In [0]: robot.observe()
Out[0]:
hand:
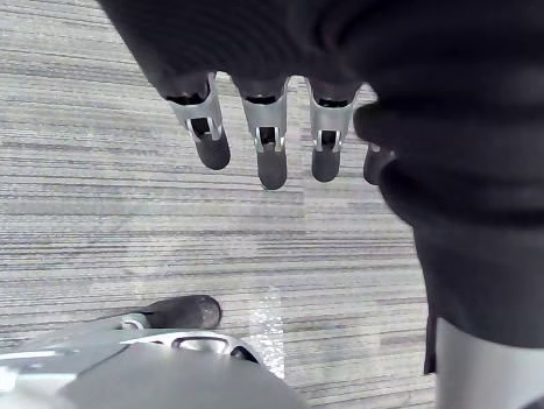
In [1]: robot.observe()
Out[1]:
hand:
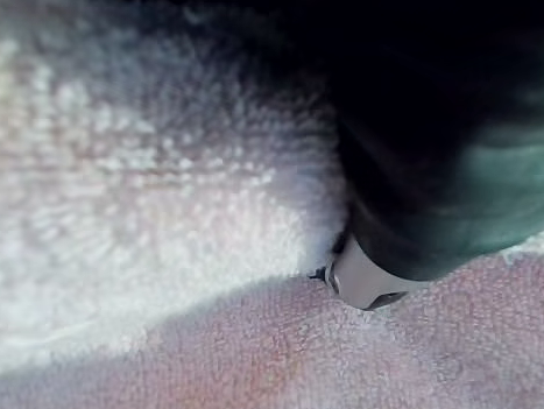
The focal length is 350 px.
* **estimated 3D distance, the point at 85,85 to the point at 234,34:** 3 centimetres
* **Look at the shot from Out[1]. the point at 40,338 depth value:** 8 centimetres
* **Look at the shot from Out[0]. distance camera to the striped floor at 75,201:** 57 centimetres
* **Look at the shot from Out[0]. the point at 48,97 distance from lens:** 59 centimetres
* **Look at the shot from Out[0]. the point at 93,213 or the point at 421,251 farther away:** the point at 93,213
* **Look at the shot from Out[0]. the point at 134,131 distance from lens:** 60 centimetres
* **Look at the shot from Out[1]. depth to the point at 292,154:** 8 centimetres
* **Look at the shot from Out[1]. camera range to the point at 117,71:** 7 centimetres
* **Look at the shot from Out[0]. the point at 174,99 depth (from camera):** 14 centimetres
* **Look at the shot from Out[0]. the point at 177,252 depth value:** 58 centimetres
